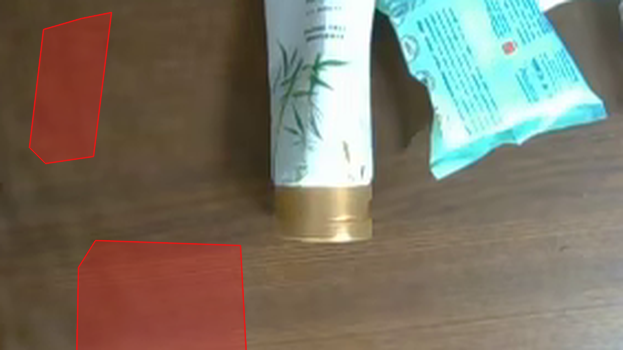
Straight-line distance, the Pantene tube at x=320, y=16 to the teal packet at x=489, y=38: 7.8 cm.
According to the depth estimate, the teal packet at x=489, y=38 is 32.8 cm from the camera.
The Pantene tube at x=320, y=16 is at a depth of 32.3 cm.
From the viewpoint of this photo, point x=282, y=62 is 33.6 cm away.
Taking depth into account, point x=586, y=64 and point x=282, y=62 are 15.9 cm apart.
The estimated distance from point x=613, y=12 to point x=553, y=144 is 7.3 cm.
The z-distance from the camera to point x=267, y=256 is 38.1 cm.
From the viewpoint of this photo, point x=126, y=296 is 38.2 cm away.
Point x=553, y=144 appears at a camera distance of 37.6 cm.
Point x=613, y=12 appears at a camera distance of 36.7 cm.
